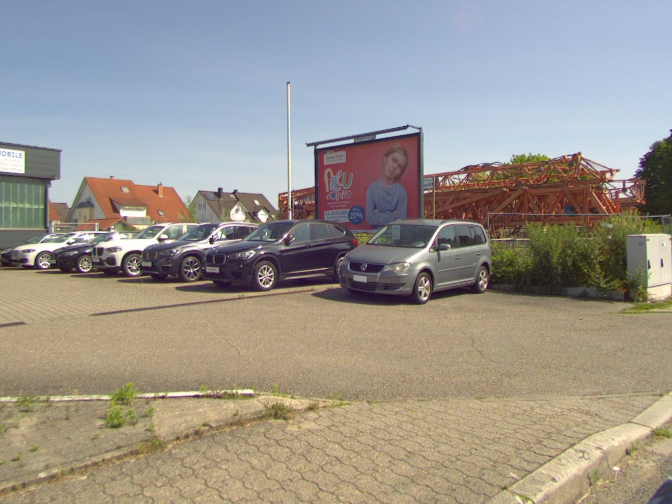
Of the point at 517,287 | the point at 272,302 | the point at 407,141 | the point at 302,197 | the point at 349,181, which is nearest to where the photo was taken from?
the point at 272,302

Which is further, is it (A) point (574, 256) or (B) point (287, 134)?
(B) point (287, 134)

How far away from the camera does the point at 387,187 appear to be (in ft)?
49.2

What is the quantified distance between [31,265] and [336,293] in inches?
579

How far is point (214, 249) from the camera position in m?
11.4

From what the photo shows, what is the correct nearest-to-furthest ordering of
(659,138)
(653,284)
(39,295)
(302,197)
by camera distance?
(39,295)
(653,284)
(302,197)
(659,138)

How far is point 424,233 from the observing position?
42.4 feet

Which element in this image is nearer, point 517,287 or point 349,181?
point 517,287

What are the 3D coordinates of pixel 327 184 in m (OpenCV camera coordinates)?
(-0.31, -2.10, 16.32)

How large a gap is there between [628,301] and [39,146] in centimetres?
2378

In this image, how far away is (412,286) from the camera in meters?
9.82

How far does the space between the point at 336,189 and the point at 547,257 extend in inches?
252

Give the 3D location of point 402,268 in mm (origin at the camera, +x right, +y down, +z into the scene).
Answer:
(1251, 284, 9907)

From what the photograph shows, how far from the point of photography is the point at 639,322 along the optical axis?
8712 millimetres

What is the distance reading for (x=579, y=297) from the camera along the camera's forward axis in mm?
11686

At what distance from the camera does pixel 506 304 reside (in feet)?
34.0

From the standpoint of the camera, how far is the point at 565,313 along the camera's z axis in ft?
30.9

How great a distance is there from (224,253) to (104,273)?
6421 mm

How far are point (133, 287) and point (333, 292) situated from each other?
4.68 meters

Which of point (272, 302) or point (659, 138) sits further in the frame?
point (659, 138)

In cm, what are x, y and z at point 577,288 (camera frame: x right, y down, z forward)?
(545, 78, 1231)

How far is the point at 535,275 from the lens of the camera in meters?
13.0

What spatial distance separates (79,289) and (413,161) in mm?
9315
